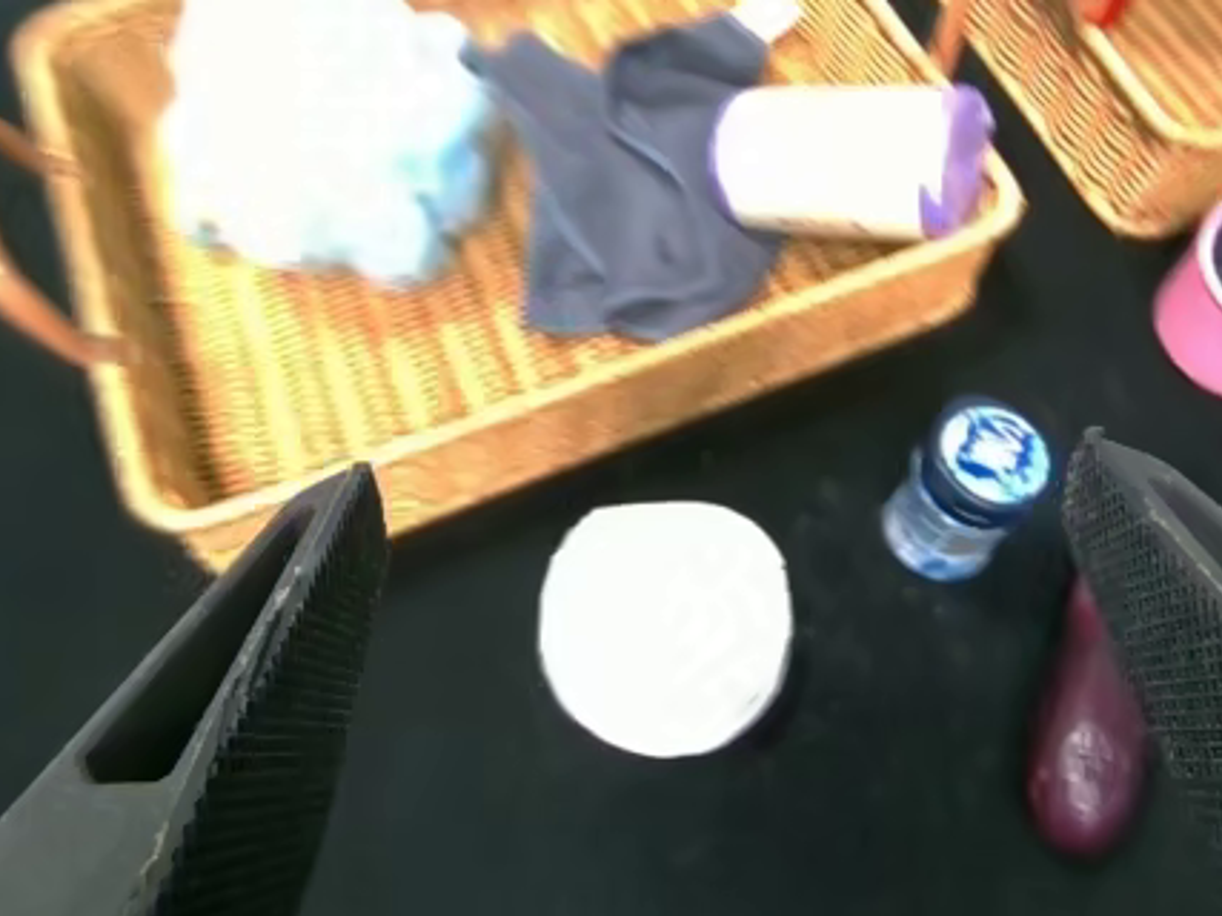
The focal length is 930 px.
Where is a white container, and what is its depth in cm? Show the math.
Pixel: (665, 628)
Endpoints: (536, 629), (794, 629)
Size in pixels = 794 - 536 = 258 px
Real size: about 10.6 cm
Depth = focal length * real size / size in pixels = 930 * 10.6 / 258 = 38.2 cm
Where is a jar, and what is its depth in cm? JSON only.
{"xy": [971, 490], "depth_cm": 34.0}
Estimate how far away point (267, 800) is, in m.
0.086
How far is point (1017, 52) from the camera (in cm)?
50.3
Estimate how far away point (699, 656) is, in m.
0.380
